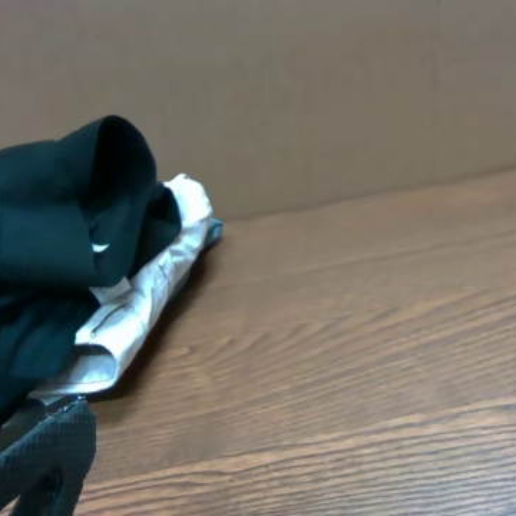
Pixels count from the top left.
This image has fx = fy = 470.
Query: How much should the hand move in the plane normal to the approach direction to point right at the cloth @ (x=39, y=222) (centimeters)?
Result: To line the gripper up with the cloth @ (x=39, y=222) in its own frame, it should move 19.5 centimeters left and 4.6 centimeters down.
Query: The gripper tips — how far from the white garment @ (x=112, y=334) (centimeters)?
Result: Measured at the fingertips, my distance to the white garment @ (x=112, y=334) is 26.7 centimeters.
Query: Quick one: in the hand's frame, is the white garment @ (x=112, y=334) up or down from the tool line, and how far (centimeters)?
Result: The TCP, moving up or down in the tool frame to center on the white garment @ (x=112, y=334), needs to go 11.5 centimeters down.
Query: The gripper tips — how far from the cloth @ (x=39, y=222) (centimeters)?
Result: Measured at the fingertips, my distance to the cloth @ (x=39, y=222) is 30.3 centimeters.
